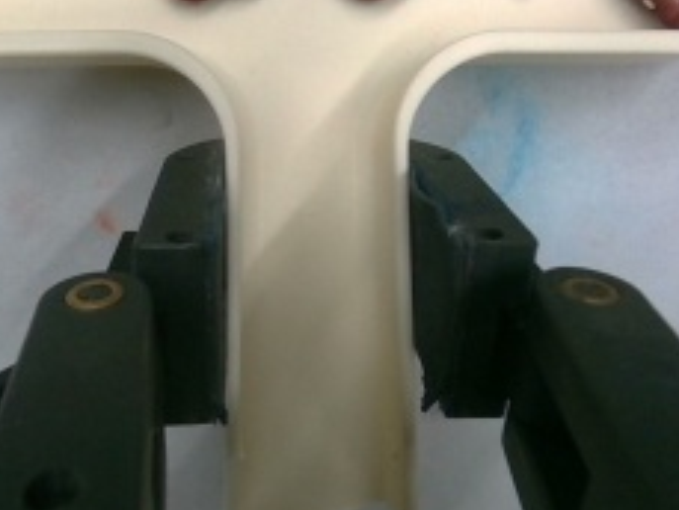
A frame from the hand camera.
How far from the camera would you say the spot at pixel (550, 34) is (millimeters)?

Around 84 mm

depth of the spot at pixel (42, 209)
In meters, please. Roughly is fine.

Around 0.10 m

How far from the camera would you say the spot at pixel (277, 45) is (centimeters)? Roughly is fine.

Around 10 cm

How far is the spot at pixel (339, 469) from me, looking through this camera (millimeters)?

Around 100 mm

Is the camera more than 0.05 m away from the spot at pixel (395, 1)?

Yes

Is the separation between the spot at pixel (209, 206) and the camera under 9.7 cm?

Yes

